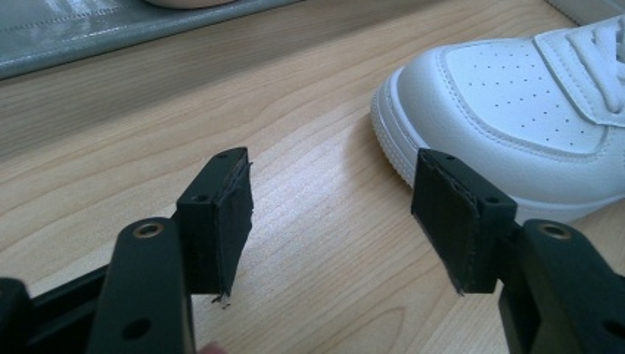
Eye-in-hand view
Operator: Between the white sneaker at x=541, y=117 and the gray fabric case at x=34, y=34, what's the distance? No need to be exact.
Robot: roughly 10 inches
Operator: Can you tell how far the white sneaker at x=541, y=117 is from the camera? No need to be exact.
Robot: roughly 6 inches
